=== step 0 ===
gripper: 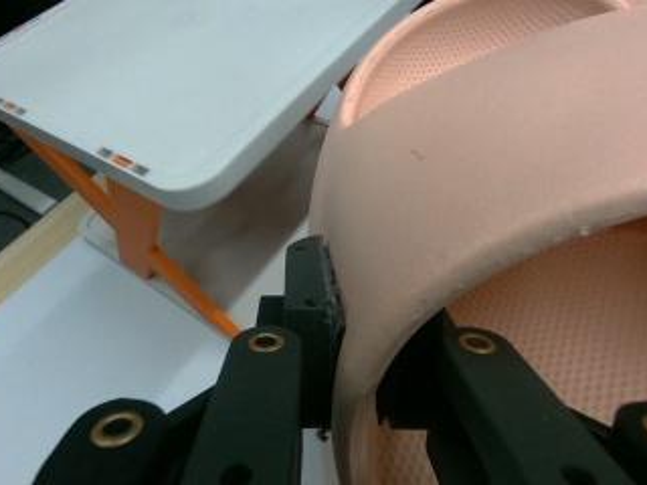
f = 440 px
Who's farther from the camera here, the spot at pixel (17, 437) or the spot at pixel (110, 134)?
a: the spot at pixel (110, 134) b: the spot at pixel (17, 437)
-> b: the spot at pixel (17, 437)
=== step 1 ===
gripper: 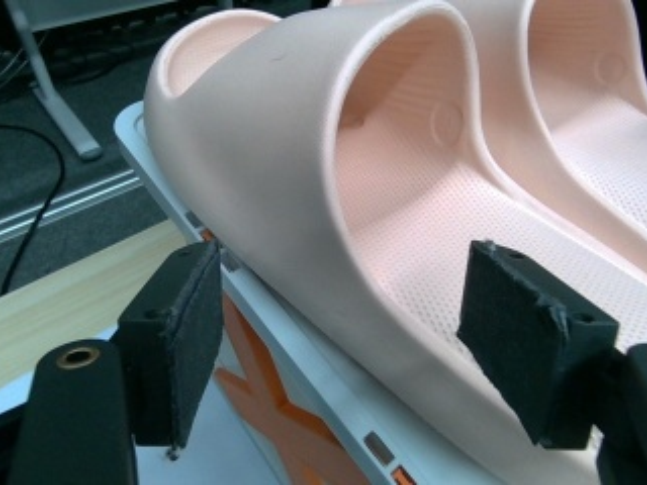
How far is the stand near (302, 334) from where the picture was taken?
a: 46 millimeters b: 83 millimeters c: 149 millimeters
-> c: 149 millimeters
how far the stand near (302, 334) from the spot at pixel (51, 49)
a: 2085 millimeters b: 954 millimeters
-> a: 2085 millimeters
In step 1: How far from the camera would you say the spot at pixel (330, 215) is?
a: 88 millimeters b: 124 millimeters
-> b: 124 millimeters
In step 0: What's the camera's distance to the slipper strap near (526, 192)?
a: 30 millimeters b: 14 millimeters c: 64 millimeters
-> c: 64 millimeters
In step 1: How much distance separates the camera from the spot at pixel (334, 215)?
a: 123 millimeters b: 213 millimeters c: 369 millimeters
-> a: 123 millimeters
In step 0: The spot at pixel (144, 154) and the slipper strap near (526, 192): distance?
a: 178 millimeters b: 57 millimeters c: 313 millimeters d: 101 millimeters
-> a: 178 millimeters
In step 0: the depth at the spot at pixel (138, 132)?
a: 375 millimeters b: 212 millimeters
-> b: 212 millimeters
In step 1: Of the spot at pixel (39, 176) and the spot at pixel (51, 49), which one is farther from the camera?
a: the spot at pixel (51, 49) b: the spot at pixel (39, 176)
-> a: the spot at pixel (51, 49)
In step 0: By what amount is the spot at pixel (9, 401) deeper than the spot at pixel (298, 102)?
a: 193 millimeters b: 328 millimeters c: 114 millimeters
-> c: 114 millimeters
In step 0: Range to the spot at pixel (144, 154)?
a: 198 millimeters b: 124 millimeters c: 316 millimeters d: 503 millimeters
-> a: 198 millimeters
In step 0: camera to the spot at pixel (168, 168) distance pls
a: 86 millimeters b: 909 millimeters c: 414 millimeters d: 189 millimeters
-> d: 189 millimeters
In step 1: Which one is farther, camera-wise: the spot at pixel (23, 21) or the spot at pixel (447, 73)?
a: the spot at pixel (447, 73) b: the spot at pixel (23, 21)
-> b: the spot at pixel (23, 21)
